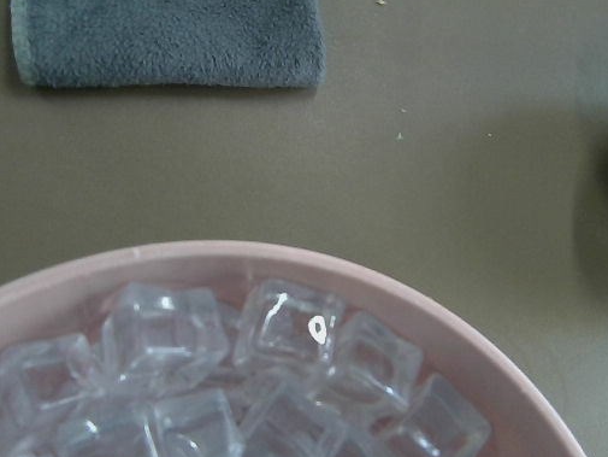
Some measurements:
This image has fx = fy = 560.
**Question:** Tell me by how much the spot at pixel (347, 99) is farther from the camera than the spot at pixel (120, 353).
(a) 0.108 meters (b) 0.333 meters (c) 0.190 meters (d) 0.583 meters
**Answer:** a

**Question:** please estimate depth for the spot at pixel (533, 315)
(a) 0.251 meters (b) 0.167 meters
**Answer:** a

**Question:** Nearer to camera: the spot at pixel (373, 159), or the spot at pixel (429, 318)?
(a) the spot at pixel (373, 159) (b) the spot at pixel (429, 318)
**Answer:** b

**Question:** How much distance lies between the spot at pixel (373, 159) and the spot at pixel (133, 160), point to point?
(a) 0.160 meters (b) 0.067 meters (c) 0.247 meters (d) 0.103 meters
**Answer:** d

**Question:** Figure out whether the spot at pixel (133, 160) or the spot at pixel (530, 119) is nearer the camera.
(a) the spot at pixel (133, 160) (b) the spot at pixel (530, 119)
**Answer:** a

